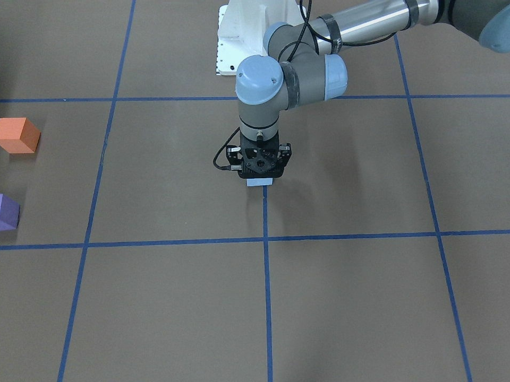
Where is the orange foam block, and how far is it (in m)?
(14, 135), 0.841 m
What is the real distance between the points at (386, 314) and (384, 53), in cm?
73.7
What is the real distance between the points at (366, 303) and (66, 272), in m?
0.644
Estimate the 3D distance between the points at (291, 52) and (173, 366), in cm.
64.1
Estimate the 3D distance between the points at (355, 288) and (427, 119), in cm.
51.2
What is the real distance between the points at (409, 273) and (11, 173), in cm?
95.4
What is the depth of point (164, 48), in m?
1.053
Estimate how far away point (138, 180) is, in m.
0.879
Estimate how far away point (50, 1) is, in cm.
110.3
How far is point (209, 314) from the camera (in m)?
0.760
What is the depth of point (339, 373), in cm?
72.6
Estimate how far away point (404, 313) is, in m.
0.779
